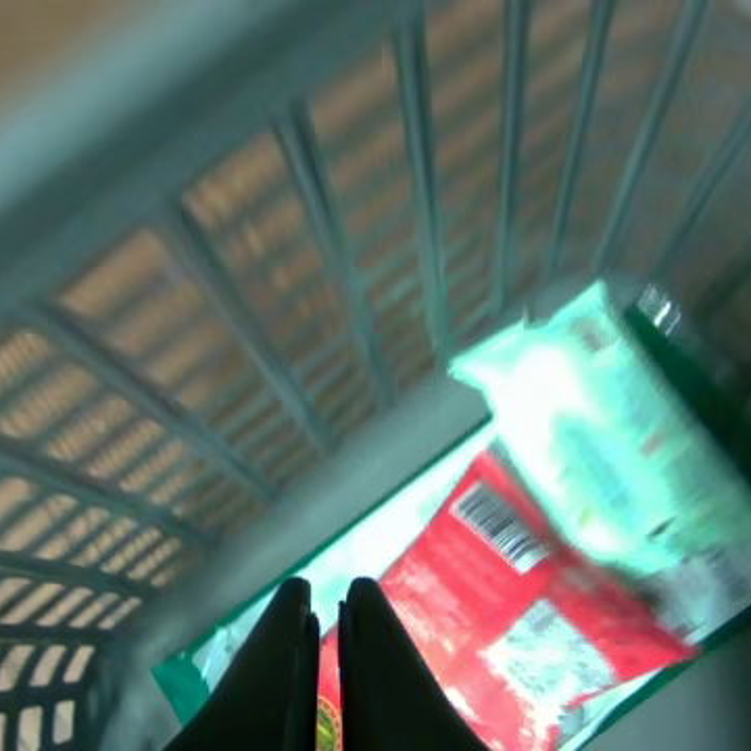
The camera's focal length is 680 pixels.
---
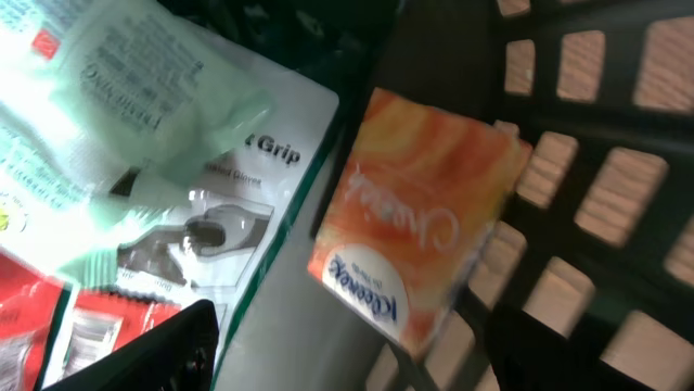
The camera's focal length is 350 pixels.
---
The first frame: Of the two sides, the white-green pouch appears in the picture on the right.
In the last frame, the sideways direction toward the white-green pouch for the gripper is left.
